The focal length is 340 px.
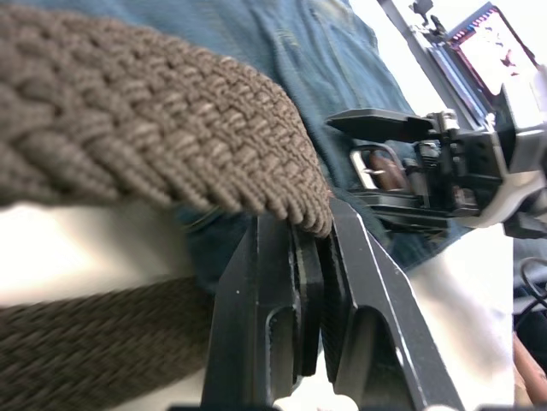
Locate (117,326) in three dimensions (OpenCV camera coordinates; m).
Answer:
(-0.049, 0.038, 0.104)

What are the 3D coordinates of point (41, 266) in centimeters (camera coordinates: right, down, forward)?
(-6.8, 1.8, 9.7)

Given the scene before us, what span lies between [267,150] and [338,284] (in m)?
0.028

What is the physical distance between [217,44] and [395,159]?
0.150m

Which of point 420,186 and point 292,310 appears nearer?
point 292,310

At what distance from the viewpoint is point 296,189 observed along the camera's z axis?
0.197 ft

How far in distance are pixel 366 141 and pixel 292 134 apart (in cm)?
20.6

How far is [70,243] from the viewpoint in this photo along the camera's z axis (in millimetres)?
106

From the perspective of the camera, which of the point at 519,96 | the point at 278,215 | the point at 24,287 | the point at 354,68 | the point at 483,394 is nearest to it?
the point at 278,215

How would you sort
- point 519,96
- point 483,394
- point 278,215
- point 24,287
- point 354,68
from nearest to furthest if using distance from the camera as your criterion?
point 278,215 → point 24,287 → point 519,96 → point 483,394 → point 354,68

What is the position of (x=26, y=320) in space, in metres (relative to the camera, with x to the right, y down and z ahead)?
(-0.067, 0.031, 0.090)

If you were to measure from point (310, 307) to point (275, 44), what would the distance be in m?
0.229

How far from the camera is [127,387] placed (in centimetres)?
10.0

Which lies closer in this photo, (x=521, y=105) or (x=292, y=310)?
(x=292, y=310)

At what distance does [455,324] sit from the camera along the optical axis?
253mm

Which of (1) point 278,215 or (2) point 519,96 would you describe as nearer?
(1) point 278,215

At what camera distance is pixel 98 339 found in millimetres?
99

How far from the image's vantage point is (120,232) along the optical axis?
12.0 centimetres

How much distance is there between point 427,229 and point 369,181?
52 mm

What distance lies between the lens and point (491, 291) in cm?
34.1

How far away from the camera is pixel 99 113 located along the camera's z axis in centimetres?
4.7

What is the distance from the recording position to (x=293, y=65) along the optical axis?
0.835ft
